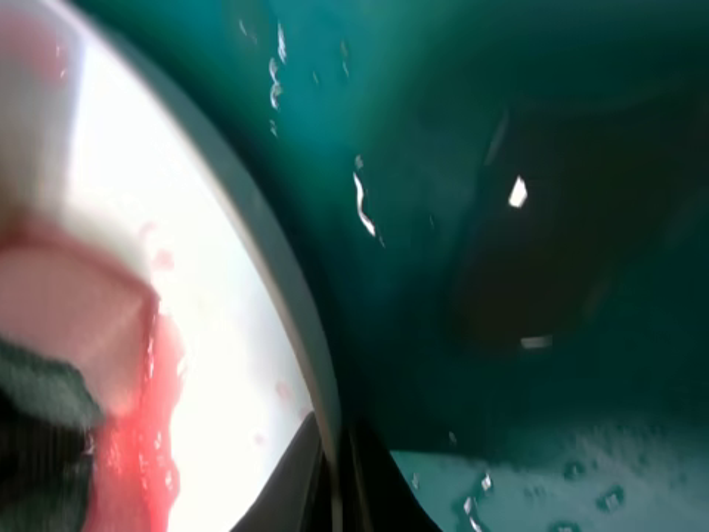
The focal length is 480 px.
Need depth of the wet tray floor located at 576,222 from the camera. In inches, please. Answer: 2.9
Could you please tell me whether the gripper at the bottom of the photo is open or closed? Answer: Closed on a rim
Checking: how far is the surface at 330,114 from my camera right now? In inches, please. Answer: 3.2
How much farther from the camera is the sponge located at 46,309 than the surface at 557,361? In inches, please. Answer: 1.0
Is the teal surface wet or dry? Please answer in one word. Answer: Wet
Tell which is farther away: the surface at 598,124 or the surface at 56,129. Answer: surface at 56,129
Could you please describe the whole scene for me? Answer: The dark tips of a gripper pinch the rim of a white, rounded dish that looks like a plate. On it, at the left, is a pink block with a grey-green layer, next to a smear of red liquid. The rest of the view is a shiny teal surface with water droplets and a dark reflection.
